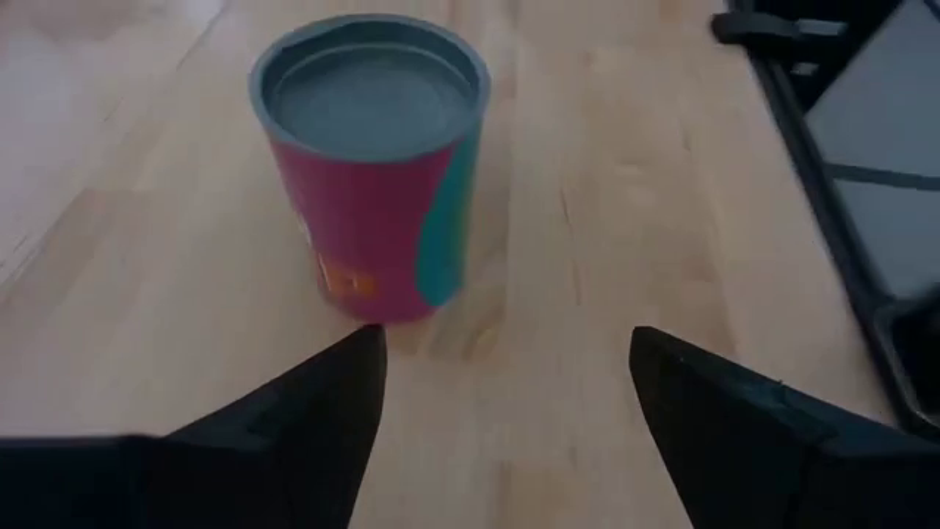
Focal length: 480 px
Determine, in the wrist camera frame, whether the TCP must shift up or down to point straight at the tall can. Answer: up
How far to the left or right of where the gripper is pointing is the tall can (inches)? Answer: 1.4 to the left
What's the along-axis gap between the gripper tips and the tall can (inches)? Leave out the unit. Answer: 1.0
